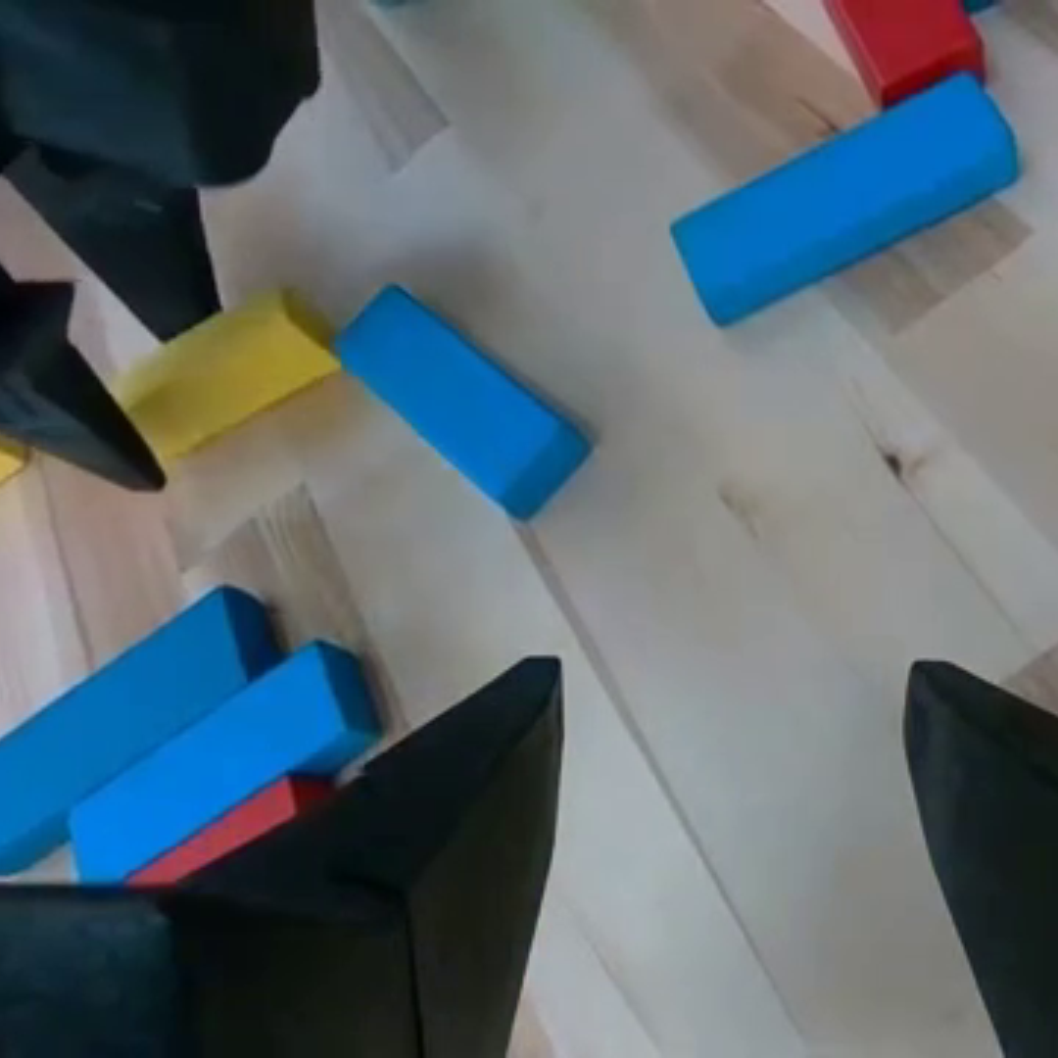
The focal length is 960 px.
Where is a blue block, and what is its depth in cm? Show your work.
Pixel: (924, 160)
Endpoints: (692, 275), (1003, 120)
Apparent span = √((1003 − 692)² + (275 − 120)²) = 347 px
Actual span ≈ 7.4 cm
Depth = focal length × actual span ÷ apparent span = 960 × 7.4 ÷ 347 = 20.5 cm
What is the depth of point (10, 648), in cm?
27.0
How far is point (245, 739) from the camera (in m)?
0.212
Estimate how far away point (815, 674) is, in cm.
18.9
